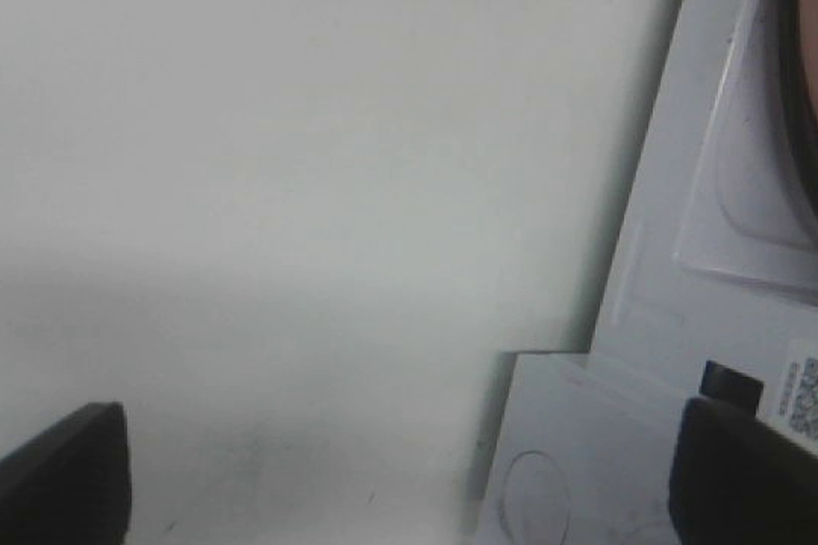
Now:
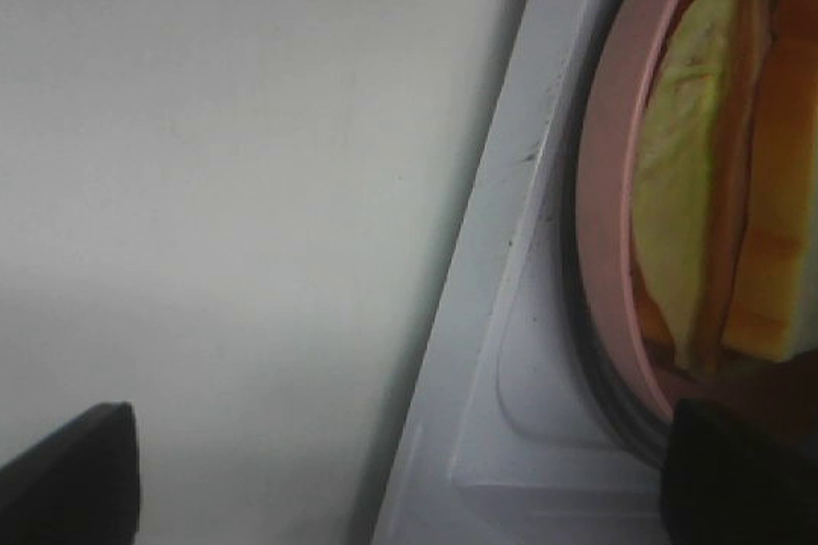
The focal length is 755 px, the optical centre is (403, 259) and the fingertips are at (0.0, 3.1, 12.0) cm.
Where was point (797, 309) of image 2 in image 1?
out of view
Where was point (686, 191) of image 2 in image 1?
out of view
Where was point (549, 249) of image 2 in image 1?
[761, 51]
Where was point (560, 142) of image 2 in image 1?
out of view
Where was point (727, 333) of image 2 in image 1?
out of view
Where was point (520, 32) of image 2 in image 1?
out of view
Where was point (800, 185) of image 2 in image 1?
out of view
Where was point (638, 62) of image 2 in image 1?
out of view
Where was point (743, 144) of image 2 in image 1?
out of view
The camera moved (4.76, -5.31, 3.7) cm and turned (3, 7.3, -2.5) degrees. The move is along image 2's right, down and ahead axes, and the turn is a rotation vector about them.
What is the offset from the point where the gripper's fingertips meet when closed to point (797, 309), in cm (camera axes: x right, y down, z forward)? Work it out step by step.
Match in image 1: out of view, so can't triangulate
Estimated depth ≈ 25.8 cm
Right of the camera ≈ 13.3 cm
Down from the camera ≈ 1.7 cm
Offset = (right, down, depth) - fingertips = (13.3, 1.7, 25.8) - (0.0, 3.1, 12.0) = (13.3, -1.4, 13.8) cm
Between the fingers? no
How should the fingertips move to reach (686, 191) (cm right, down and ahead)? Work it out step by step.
Match in image 1: out of view, so can't triangulate
Estimated depth ≈ 26.1 cm
Right of the camera = (x - centre x) × depth / focal length = (686 - 403) × 26.1 / 755 = 9.8 cm
Down from the camera = (y - centre y) × depth / focal length = (191 - 259) × 26.1 / 755 = -2.4 cm
Offset = (right, down, depth) - fingertips = (9.8, -2.4, 26.1) - (0.0, 3.1, 12.0) = (9.8, -5.5, 14.1) cm
Between the fingers? no
